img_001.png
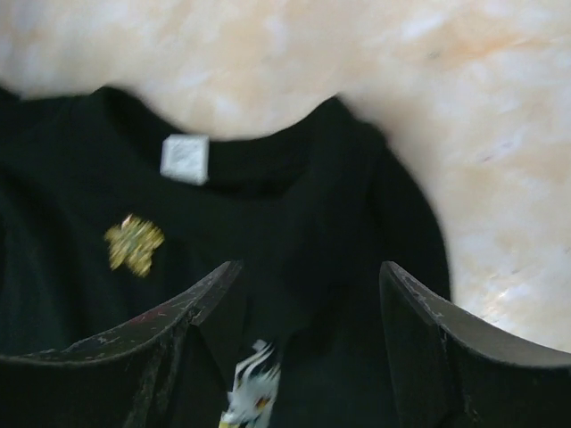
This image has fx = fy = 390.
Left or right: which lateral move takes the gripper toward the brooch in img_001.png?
left

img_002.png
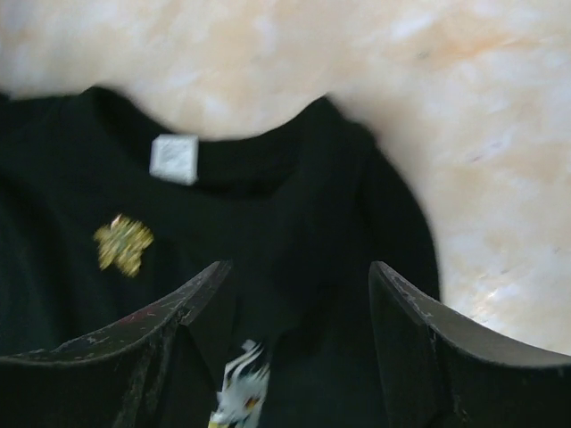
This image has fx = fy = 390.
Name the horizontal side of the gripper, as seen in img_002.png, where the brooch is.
left

